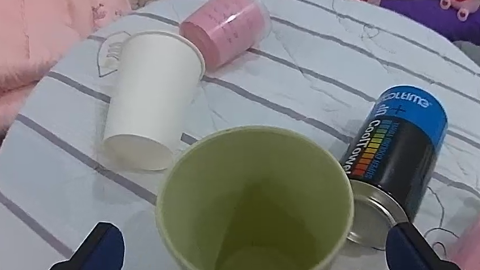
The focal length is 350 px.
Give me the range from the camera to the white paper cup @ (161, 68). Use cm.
approx. 24.4cm
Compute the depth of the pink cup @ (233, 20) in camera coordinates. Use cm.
approx. 30.9cm
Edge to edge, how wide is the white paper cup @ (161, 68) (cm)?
approx. 5.4cm
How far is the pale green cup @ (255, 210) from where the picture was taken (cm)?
approx. 19.6cm
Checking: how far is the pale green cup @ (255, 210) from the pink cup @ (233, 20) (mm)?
approx. 184mm
